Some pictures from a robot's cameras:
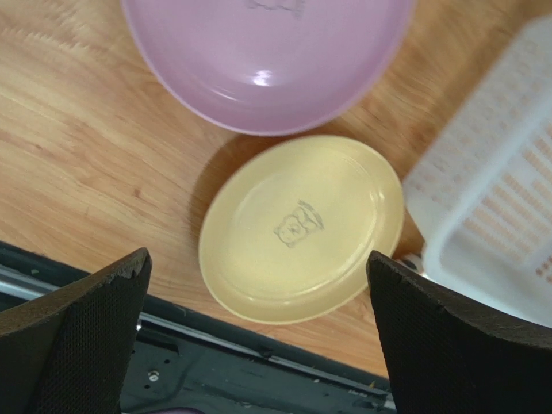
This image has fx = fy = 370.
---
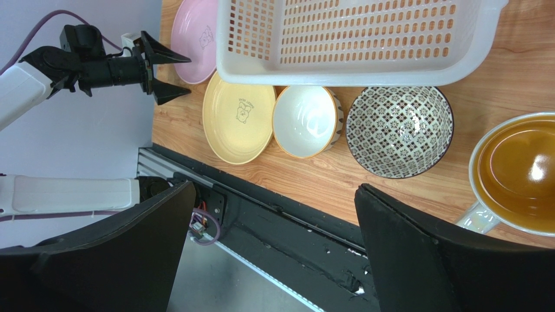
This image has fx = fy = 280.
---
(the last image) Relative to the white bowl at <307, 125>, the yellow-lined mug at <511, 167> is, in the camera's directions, 199mm right, 58mm down and 133mm back.
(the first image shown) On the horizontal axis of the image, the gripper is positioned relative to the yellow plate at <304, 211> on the left.
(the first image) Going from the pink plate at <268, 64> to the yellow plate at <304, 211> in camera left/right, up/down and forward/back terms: 35mm right, 111mm down and 74mm forward.
